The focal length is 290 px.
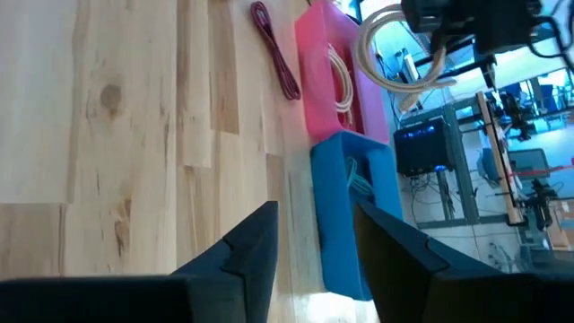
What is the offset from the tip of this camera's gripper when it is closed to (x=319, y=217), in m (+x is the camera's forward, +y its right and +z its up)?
(0.356, 0.032, -0.070)

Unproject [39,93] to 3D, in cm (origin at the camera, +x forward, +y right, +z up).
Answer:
(23.7, -20.9, 5.6)

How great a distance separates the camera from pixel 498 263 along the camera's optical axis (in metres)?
4.46

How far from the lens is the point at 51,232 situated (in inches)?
8.75

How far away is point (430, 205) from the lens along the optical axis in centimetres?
306.2

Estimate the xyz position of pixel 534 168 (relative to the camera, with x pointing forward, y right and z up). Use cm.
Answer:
(326.8, 274.8, -7.2)

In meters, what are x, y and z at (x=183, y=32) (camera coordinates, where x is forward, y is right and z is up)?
(0.358, -0.136, 0.160)

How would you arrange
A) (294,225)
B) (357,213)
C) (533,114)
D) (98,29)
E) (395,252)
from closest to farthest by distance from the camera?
1. (395,252)
2. (357,213)
3. (98,29)
4. (294,225)
5. (533,114)

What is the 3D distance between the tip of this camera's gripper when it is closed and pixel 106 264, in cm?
22.7

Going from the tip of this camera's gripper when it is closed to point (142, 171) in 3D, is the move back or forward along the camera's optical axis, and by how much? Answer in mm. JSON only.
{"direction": "forward", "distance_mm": 175}

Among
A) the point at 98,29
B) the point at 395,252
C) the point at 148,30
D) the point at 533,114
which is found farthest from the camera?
the point at 533,114

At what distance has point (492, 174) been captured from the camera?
2.85m

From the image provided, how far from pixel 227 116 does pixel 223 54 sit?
0.300 ft

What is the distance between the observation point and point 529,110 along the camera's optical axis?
300.9 cm

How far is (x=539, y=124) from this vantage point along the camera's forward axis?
3300 millimetres

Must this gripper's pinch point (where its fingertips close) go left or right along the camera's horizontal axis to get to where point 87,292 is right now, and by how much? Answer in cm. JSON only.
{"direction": "left", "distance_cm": 3.5}

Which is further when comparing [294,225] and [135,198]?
[294,225]

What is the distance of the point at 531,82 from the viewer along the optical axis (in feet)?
10.78

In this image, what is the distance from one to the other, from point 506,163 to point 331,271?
295.5cm

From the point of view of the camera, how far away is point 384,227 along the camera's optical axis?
3.17 inches

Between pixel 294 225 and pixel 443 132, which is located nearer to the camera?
pixel 294 225

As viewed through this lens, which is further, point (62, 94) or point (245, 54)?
point (245, 54)

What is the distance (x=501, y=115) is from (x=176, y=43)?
349.0 centimetres

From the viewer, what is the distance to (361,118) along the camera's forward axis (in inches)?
24.75

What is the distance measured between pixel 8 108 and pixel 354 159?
498 mm

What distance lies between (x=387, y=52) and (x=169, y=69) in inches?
142.06

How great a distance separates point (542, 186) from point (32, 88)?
366.5 cm
